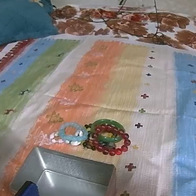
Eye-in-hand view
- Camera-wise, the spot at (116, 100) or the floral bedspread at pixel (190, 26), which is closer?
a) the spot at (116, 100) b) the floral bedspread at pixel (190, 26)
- a
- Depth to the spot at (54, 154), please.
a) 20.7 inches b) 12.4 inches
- b
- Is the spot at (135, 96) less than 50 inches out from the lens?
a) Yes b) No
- a
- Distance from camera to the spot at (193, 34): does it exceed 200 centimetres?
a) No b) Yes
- a
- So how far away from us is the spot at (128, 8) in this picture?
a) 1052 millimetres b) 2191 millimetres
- a
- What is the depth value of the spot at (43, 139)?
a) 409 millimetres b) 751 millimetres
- a
